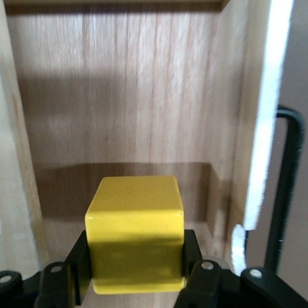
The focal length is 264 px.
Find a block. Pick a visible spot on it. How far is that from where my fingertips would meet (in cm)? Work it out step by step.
Where the fingertips would meet: pixel (138, 241), depth: about 16.4 cm
Block: pixel (135, 233), depth: about 13.2 cm
Forward = object depth - fingertip depth = 13.2 - 16.4 = -3.2 cm
Right of the fingertips: about 0.1 cm
Down from the fingertips: about -1.6 cm
Distance = sqrt(forward^2 + right^2 + down^2) = sqrt((-3.2)^2 + 0.1^2 + (-1.6)^2) = 3.6 cm
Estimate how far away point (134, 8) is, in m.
0.17
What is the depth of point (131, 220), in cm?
13.1
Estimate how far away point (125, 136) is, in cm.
19.9
